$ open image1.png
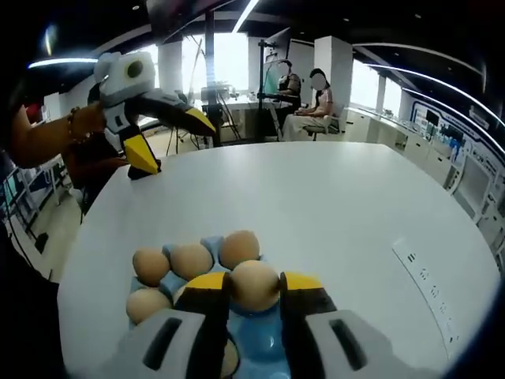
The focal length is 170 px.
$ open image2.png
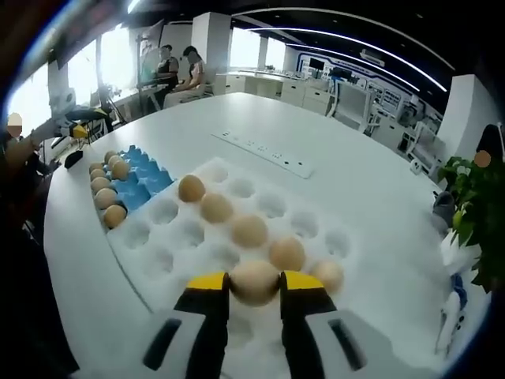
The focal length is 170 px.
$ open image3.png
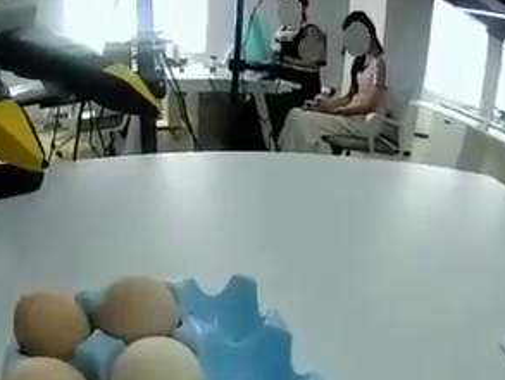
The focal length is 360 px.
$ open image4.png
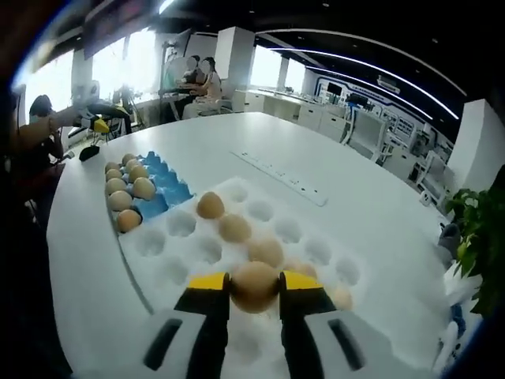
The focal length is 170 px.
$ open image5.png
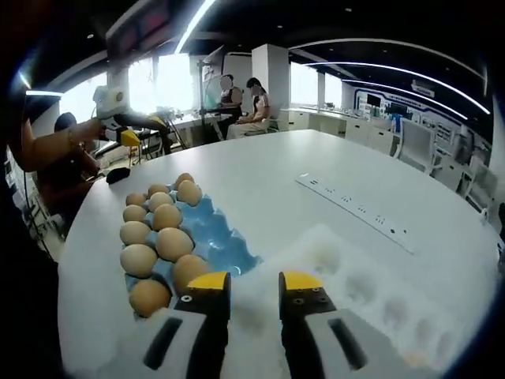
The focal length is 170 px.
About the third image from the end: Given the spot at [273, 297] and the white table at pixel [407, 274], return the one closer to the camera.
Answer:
The spot at [273, 297].
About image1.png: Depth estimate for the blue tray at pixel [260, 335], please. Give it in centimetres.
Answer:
9.6 centimetres.
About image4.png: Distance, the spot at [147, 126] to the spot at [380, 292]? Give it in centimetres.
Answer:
290.9 centimetres.
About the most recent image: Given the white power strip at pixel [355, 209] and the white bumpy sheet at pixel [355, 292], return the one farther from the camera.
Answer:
The white power strip.
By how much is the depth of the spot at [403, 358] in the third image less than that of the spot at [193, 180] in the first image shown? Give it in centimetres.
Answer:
12.1 centimetres.
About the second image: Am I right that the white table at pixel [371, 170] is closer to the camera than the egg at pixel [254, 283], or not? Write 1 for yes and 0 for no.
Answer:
0
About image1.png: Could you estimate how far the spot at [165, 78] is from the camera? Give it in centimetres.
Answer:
289.8 centimetres.
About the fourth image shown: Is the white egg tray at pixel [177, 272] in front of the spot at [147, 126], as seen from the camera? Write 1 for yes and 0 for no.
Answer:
1
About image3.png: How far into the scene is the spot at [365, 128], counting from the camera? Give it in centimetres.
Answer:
198.6 centimetres.
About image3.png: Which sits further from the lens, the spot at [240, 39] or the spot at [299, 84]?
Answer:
The spot at [299, 84].
